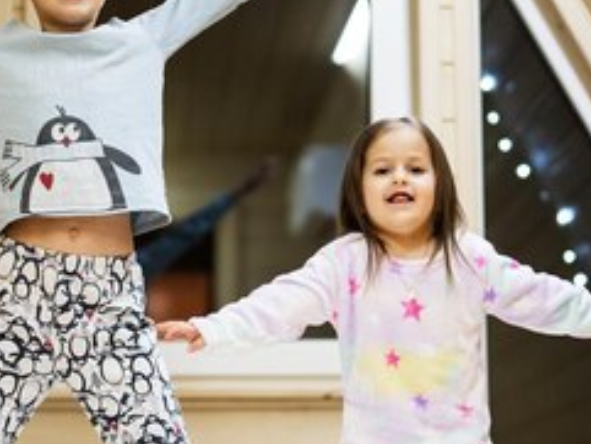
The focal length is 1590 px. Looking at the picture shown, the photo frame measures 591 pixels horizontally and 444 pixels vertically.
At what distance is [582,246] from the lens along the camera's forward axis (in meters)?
2.88

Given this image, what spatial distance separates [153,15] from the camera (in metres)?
2.17

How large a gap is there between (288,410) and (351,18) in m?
0.73

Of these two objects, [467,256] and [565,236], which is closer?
[467,256]

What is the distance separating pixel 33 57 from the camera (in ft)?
6.80

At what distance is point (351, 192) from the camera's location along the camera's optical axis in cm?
211

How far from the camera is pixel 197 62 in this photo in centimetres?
287

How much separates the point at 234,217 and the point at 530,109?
0.58 meters

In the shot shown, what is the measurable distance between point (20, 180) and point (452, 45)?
1.07m

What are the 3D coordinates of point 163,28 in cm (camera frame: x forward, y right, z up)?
(216, -18, 26)

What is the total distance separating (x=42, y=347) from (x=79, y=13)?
0.46 m

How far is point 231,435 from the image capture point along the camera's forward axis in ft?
8.84

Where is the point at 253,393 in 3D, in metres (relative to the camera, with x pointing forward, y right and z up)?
(2.68, -0.07, -0.29)

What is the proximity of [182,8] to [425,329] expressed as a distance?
0.55m

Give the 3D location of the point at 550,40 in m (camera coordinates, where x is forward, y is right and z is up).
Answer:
(2.92, 0.46, 0.32)

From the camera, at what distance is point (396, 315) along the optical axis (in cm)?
202

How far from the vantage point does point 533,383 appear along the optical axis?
2.84 meters

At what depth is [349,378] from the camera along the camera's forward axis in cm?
202

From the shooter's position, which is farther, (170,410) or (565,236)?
(565,236)

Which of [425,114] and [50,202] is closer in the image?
[50,202]

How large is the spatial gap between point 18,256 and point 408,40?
1.10 m
